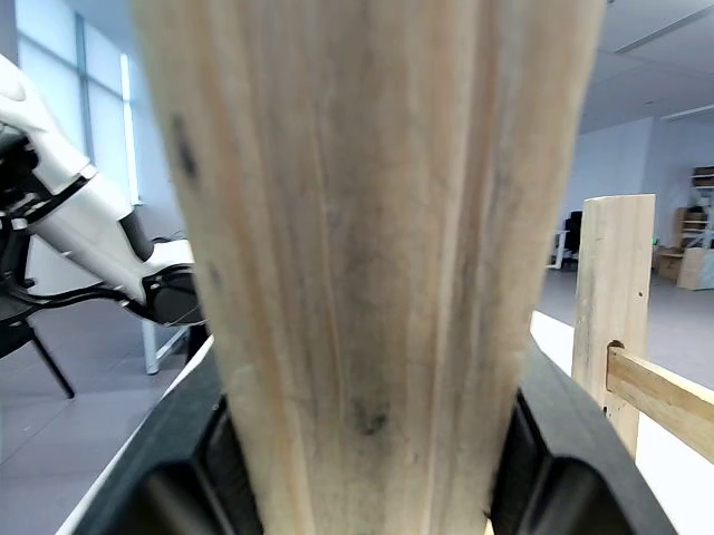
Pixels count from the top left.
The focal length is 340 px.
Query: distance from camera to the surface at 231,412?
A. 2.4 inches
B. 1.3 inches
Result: A
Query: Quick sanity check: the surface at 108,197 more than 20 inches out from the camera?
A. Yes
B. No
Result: B
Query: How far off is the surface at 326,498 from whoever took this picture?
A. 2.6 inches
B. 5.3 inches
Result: A
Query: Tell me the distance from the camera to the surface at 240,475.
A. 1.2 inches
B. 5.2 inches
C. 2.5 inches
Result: C
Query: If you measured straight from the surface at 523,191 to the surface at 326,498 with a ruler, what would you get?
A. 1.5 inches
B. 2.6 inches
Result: B
